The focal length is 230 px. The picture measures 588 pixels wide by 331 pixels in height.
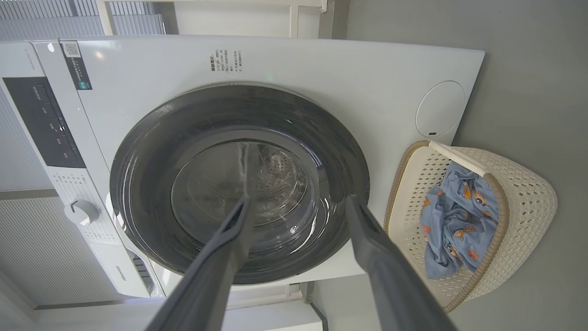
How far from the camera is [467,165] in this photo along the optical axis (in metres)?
0.31

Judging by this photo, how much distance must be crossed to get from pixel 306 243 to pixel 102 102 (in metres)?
0.45

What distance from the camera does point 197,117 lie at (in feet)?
1.08

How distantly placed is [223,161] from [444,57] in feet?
1.42

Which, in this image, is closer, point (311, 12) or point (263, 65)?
point (263, 65)

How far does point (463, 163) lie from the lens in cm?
31.0

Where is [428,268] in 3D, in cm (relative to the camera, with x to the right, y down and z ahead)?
(26.7, 20.5, 44.7)

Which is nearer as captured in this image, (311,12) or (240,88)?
(240,88)

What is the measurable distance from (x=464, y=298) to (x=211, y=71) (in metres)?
0.50

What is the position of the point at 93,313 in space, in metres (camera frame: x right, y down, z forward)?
(-1.291, 0.955, 1.395)

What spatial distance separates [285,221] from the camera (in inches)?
21.08

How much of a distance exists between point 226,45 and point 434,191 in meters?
0.45

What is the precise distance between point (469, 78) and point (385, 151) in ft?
0.63

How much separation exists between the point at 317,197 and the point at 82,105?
1.402 ft

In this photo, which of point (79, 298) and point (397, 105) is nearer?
point (397, 105)

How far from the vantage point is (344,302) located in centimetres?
117.6

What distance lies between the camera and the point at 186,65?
1.068 feet

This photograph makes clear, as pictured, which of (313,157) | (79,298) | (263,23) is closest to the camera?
(313,157)

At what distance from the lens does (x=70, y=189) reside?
0.42 m

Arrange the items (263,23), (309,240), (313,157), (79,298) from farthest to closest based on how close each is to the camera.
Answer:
(79,298)
(263,23)
(309,240)
(313,157)

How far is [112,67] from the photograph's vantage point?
320 millimetres

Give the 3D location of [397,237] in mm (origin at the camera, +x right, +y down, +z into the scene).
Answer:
(235, 165, 518)

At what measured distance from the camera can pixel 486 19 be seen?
1.298 ft
